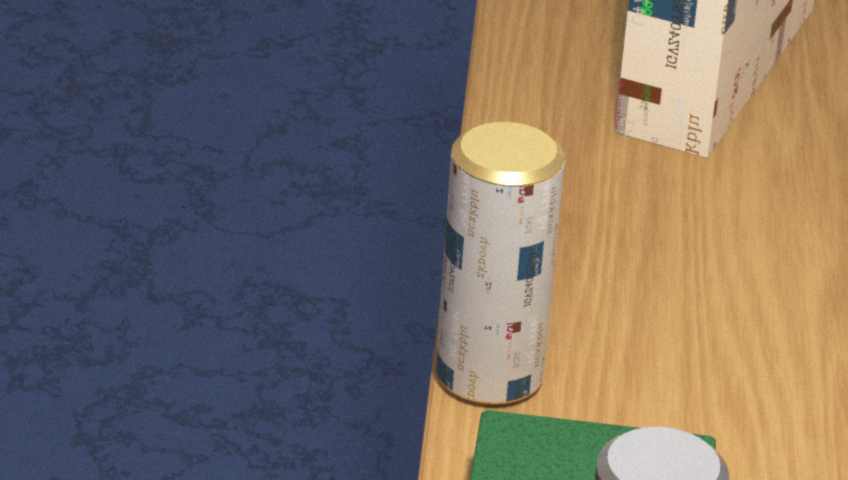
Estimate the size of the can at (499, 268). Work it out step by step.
Physical size ~ 13.9 cm
Endpoints: (489, 404), (510, 122)
Apparent size = sqrt((510 - 489)**2 + (404 - 122)**2) = 283 px
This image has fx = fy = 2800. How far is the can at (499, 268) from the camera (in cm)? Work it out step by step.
Distance from the camera = focal length * physical size / apparent size = 2800 * 13.9 / 283 = 137.5 cm
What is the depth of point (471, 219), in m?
1.31
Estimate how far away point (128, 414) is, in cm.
240.8
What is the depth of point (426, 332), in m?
2.53
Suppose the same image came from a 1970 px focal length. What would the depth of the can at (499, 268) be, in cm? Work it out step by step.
Distance from the camera = focal length * physical size / apparent size = 1970 * 13.9 / 283 = 96.8 cm
